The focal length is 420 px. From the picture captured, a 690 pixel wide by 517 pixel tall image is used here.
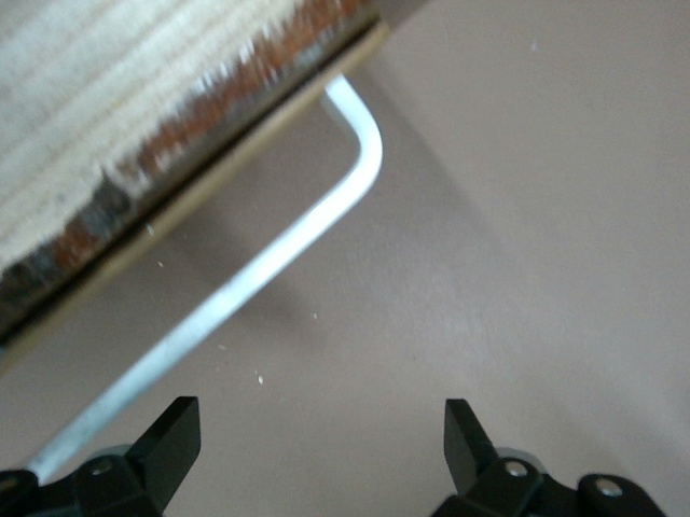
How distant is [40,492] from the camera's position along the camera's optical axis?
105mm

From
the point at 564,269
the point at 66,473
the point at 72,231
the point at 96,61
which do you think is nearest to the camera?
the point at 72,231

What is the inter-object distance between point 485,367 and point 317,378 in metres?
0.12

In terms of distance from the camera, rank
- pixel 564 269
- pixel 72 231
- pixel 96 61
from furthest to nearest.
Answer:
pixel 564 269
pixel 96 61
pixel 72 231

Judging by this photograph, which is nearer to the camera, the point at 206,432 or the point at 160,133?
the point at 160,133

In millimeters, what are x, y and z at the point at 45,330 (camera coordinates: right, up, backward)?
(-83, -18, -113)

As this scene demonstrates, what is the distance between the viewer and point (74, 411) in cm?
25.8

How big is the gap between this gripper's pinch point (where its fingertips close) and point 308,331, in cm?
11.5

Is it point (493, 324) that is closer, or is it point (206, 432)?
point (206, 432)

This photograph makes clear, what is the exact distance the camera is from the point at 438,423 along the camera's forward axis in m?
0.30

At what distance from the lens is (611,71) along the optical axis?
0.975 ft

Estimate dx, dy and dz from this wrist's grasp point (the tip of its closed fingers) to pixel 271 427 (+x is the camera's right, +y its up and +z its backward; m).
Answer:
(-0.041, -0.047, -0.114)

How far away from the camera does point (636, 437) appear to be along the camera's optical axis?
12.81 inches

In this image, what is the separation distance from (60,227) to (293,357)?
189 millimetres

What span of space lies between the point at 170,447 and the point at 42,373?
18.0 centimetres

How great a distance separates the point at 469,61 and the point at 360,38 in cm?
19.2

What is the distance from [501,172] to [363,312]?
137mm

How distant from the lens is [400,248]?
0.927ft

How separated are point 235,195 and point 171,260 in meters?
0.06

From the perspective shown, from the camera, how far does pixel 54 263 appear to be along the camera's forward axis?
0.11 metres

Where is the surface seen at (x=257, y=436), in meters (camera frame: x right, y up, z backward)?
(-0.061, -0.116, -0.277)

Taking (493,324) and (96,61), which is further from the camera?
(493,324)

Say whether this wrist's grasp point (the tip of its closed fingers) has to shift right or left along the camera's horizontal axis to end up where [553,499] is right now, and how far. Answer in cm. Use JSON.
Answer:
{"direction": "right", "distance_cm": 6.0}

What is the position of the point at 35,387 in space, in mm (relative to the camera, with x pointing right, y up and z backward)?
(-191, -76, -253)

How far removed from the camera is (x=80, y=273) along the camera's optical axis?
4.35 inches

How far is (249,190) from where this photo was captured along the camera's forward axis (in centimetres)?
26.4

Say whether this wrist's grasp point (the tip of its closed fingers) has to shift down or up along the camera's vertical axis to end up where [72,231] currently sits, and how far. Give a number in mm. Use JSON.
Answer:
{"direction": "up", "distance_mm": 70}
